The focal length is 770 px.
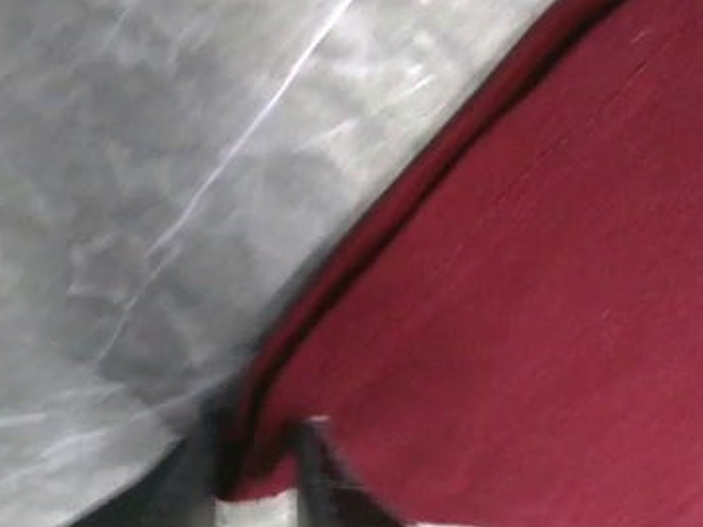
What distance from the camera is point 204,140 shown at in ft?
0.35

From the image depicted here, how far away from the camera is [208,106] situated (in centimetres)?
10.4

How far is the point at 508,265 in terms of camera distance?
0.14 meters

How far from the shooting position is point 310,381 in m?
0.14

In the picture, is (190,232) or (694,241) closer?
(190,232)

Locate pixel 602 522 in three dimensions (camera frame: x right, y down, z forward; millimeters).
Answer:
(75, 77, 228)

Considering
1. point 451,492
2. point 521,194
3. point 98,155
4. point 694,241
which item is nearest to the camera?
point 98,155

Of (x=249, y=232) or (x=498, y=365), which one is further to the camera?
(x=498, y=365)

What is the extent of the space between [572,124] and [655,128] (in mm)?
16

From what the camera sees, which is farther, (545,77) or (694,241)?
(694,241)

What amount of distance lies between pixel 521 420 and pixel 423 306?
5.2 centimetres

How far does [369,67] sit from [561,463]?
12.7cm

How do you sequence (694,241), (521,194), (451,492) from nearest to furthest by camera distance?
(521,194), (694,241), (451,492)

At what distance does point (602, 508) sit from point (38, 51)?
196 mm

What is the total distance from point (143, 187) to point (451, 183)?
4.8 cm

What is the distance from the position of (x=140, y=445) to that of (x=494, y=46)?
0.09 m

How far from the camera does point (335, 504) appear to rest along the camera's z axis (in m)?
0.10

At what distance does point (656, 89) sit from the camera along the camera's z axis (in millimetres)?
127

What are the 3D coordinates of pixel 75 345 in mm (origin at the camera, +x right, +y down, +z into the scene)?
(-45, 13, 120)

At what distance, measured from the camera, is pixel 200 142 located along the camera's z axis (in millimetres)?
106

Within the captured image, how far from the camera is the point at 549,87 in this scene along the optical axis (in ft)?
0.39

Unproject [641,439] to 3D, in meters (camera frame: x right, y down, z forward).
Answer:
(0.075, 0.046, 0.202)

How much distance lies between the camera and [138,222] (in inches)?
4.35
